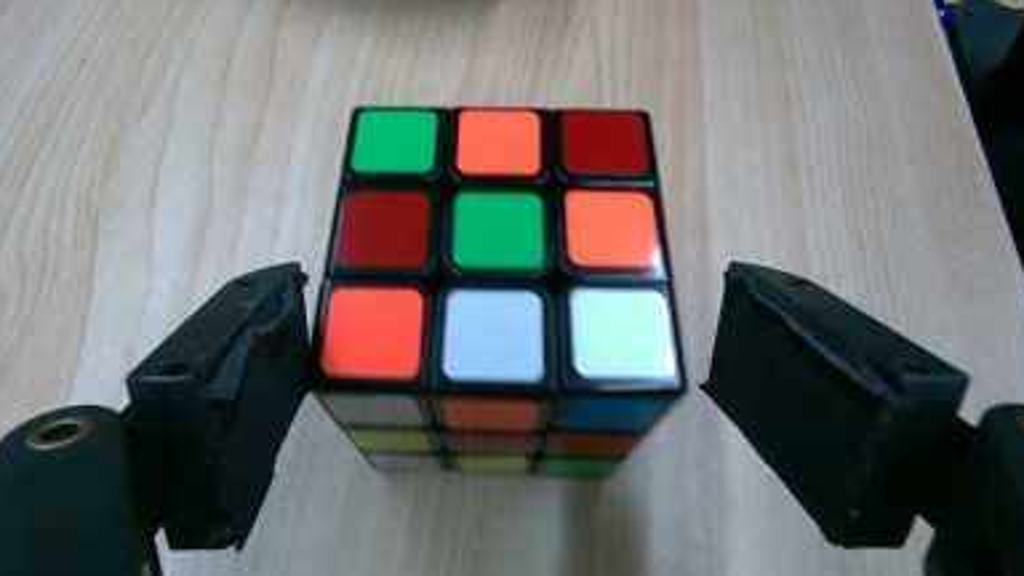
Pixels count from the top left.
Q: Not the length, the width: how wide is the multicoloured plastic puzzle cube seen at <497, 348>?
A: 4.8 centimeters
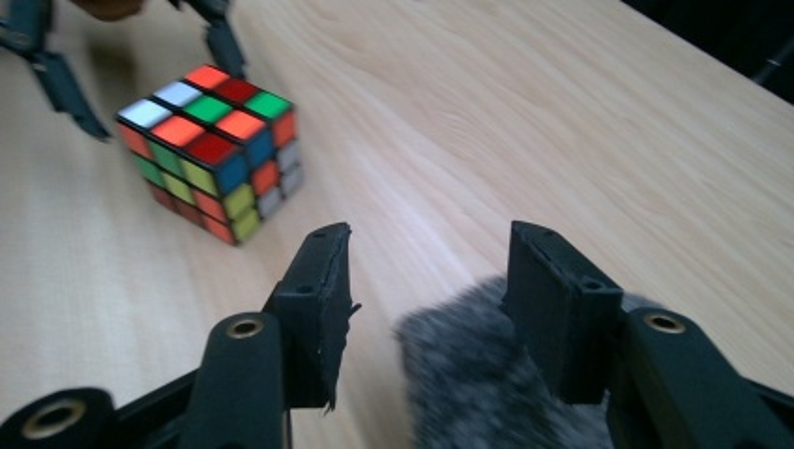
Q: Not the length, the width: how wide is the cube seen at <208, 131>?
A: 8.5 centimeters
